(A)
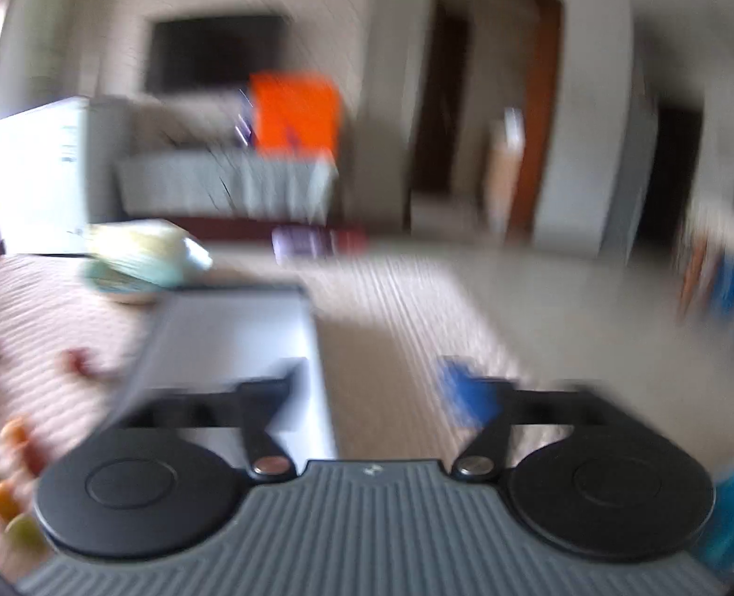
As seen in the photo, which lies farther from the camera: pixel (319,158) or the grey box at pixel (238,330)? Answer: Pixel (319,158) is farther.
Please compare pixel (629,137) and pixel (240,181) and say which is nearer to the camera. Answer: Pixel (240,181), I think.
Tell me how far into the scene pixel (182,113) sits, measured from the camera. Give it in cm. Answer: Depth: 172 cm.
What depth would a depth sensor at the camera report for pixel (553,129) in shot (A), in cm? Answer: Its depth is about 204 cm.
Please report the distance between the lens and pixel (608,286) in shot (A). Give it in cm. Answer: Roughly 202 cm from the viewpoint.
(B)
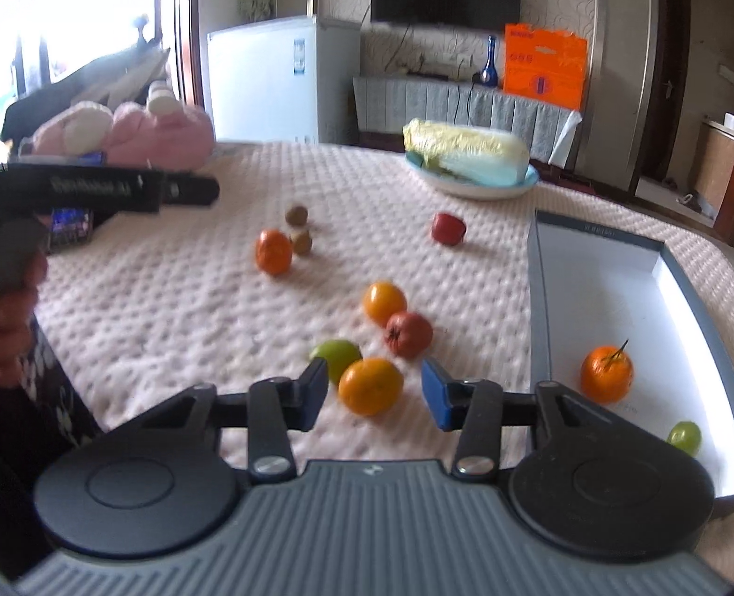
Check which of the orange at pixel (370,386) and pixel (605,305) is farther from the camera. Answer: Farther: pixel (605,305)
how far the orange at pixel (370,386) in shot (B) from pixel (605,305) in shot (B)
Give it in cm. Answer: Estimated: 23 cm.
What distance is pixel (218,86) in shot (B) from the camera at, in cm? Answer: That's 174 cm.
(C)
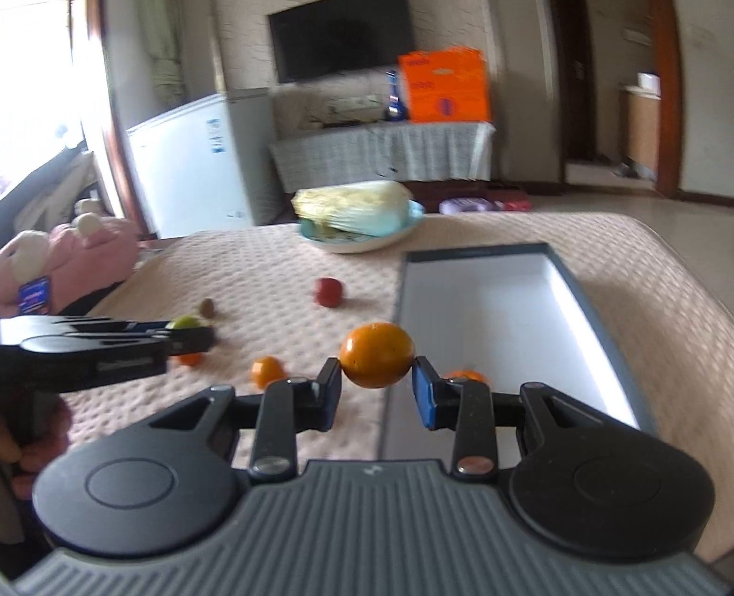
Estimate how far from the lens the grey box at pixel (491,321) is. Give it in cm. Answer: Close to 33 cm.
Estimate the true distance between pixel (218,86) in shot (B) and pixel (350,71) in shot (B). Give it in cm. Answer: Close to 84 cm.
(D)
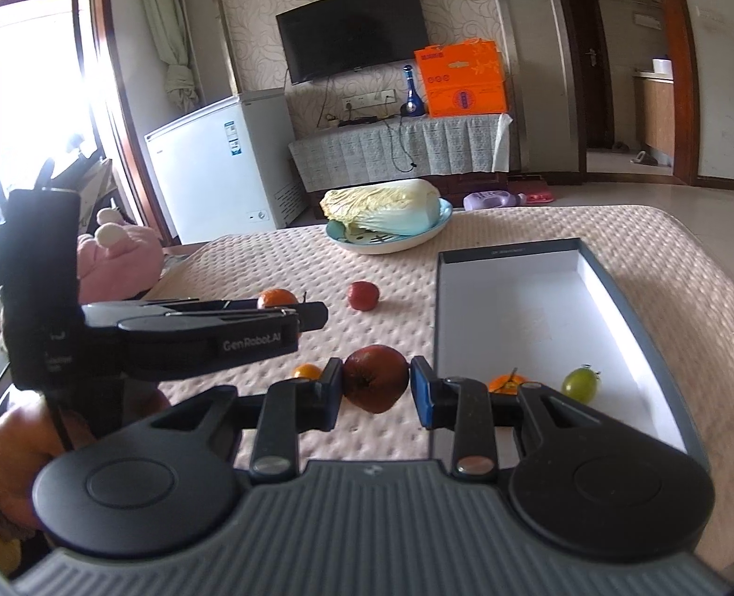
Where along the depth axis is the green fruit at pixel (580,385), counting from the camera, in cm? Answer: I'd estimate 21 cm.
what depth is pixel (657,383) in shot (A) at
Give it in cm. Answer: 112 cm, roughly.
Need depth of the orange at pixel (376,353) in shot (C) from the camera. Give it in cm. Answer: Estimated at 14 cm.
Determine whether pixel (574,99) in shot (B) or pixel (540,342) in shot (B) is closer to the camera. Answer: Pretty sure it's pixel (540,342) in shot (B).
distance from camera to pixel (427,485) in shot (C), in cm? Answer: It's roughly 5 cm from the lens.
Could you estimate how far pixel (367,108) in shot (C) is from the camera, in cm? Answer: It's 198 cm away.
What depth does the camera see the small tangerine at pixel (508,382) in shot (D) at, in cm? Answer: Around 22 cm.
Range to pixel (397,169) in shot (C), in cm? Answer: Approximately 176 cm.
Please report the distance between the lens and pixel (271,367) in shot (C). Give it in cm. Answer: It's 29 cm away.
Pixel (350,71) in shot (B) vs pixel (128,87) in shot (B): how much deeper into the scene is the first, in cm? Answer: Pixel (350,71) in shot (B) sits 94 cm further back.
